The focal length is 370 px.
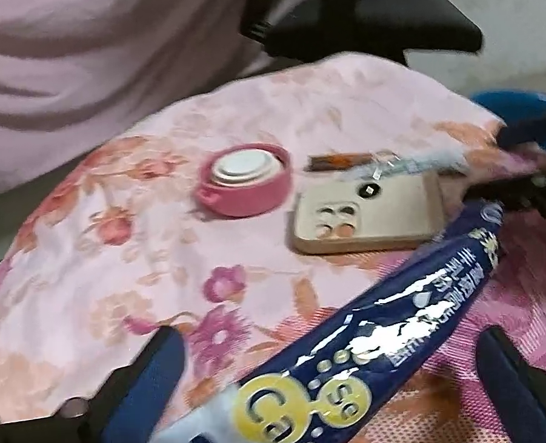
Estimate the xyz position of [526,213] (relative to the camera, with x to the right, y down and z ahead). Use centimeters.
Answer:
(12.8, -0.4, 15.9)

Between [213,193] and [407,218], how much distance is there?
0.105 meters

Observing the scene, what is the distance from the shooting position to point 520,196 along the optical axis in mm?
141

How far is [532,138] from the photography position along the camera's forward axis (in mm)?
192

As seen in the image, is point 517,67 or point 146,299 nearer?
point 146,299

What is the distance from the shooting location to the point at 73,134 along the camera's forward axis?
2.929 feet

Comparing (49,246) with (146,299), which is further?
(49,246)

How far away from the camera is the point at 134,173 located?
256 millimetres

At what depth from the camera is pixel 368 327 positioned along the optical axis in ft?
0.345

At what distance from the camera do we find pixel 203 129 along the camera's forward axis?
28.4 cm

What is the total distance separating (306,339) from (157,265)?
10.7 cm

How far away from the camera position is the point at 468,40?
52.7cm

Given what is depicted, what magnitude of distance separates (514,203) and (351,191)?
86 mm

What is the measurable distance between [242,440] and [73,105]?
0.998 metres

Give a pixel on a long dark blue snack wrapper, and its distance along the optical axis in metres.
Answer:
[355,350], 0.101 metres

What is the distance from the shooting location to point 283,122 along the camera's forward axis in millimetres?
276

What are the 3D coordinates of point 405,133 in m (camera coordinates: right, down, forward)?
(0.091, -0.062, 0.244)

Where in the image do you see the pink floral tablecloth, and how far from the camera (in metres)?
[81, 303], 0.172 metres
